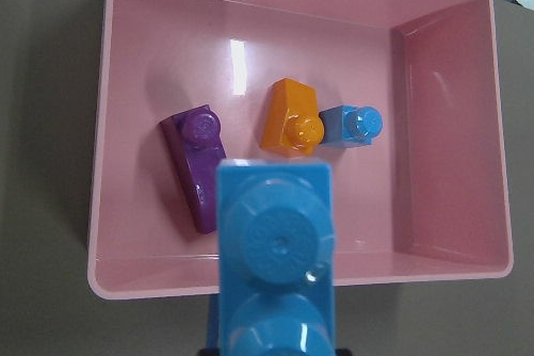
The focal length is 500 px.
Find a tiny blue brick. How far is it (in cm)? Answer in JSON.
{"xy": [352, 126], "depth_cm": 41.5}
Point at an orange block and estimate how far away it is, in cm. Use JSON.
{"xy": [293, 131], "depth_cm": 39.2}
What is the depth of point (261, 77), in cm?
44.4
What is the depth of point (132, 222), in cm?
38.1
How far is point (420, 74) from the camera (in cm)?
49.3
